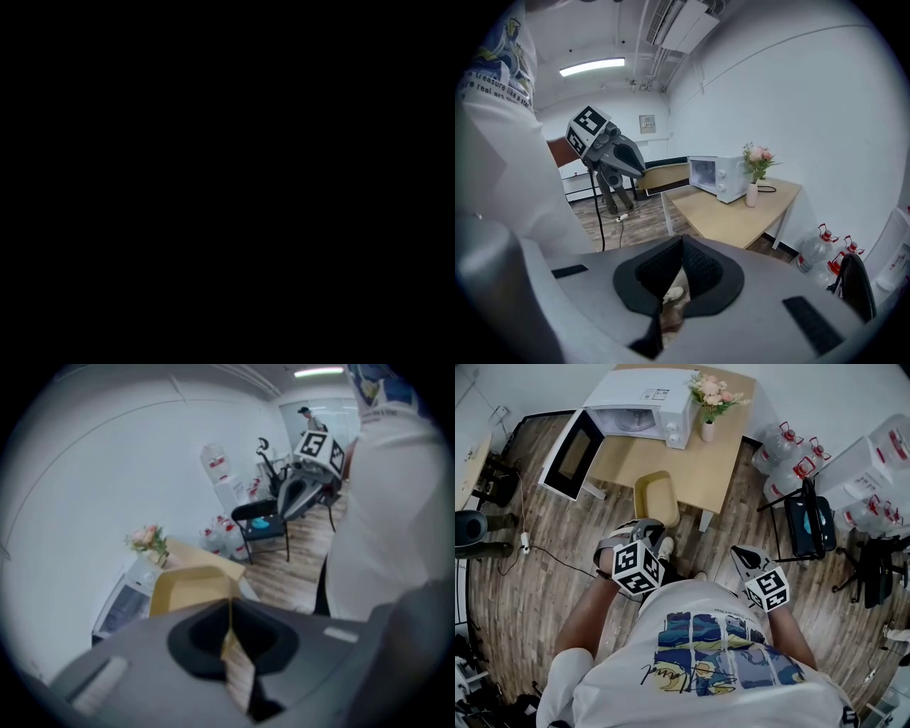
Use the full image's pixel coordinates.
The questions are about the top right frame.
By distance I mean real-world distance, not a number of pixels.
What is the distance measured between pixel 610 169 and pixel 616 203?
8.757 feet

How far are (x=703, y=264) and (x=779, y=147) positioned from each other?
1177 millimetres

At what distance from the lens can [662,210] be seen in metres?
1.984

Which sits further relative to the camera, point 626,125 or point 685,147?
point 626,125

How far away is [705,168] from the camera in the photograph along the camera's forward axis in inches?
35.00

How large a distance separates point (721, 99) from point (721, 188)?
1.427m

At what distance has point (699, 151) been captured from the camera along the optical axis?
6.461 ft

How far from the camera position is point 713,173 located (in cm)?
89.9

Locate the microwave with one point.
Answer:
[715, 176]

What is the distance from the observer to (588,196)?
2.598m

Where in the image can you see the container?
[663,176]

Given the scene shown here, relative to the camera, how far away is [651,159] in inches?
127.34

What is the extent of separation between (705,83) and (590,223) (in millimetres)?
3245

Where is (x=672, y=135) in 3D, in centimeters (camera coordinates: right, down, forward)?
(-29.9, -134.5, 297.4)

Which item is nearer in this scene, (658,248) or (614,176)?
(658,248)

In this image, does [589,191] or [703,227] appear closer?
[703,227]

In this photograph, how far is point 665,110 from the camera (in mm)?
3024

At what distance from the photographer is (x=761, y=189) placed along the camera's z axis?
2.217ft

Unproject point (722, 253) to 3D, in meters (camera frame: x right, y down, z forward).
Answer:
(0.031, 0.056, 0.072)
